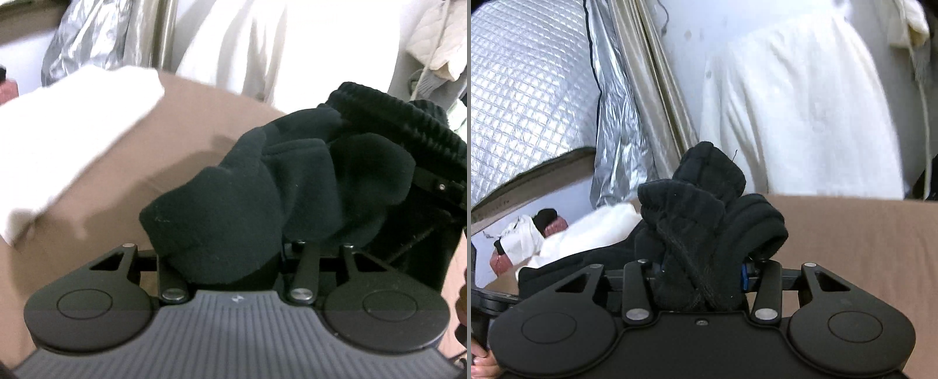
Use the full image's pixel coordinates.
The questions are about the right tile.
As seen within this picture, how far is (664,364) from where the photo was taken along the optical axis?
40mm

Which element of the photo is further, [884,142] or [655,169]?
[655,169]

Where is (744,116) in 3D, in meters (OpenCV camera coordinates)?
(0.158, -0.320, 0.745)

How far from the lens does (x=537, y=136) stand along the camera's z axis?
80.8cm

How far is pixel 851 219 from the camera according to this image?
14.54 inches

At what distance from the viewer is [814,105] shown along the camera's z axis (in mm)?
572

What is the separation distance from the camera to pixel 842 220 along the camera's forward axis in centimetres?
37.5

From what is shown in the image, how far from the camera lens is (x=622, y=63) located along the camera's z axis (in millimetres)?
1114

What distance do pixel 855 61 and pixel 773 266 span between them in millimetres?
742

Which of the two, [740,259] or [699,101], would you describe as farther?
[699,101]

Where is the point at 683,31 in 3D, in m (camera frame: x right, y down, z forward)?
(-0.109, -1.136, 1.104)

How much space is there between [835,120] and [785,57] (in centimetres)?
27.4

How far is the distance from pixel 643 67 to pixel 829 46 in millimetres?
1089

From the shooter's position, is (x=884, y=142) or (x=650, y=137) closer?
(x=884, y=142)

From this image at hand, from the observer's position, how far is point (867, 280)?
233mm

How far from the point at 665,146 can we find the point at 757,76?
0.761 m

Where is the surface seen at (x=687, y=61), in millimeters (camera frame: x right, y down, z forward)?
(-86, -939, 1212)

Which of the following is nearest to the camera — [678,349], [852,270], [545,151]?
[678,349]

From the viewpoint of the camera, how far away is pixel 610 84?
112.1 centimetres

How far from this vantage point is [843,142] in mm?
547

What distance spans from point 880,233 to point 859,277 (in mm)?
123

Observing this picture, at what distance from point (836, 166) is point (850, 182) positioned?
0.226 ft

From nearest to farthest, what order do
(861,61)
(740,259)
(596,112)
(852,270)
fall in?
(740,259)
(852,270)
(861,61)
(596,112)
